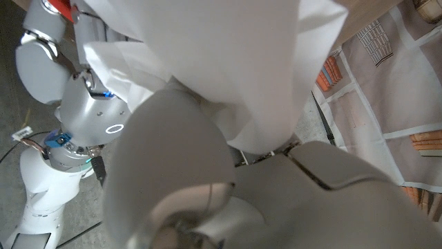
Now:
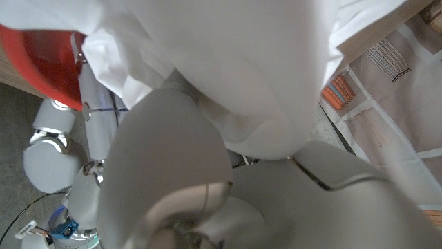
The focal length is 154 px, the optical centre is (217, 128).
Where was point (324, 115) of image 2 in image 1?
[312, 96]
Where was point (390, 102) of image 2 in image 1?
[370, 86]
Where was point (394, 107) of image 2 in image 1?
[372, 91]
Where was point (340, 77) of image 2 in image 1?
[332, 58]
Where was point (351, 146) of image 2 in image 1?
[330, 127]
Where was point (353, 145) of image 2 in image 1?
[332, 126]
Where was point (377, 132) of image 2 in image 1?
[354, 114]
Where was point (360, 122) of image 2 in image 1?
[341, 104]
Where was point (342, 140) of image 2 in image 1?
[323, 121]
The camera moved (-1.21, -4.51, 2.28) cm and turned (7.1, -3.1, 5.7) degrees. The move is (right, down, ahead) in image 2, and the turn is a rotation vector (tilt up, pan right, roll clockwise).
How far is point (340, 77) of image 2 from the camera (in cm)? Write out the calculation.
In image 1: (332, 58)
Lens distortion: small, but non-square pixels can throw off triangulation
Estimated depth: about 62.7 cm
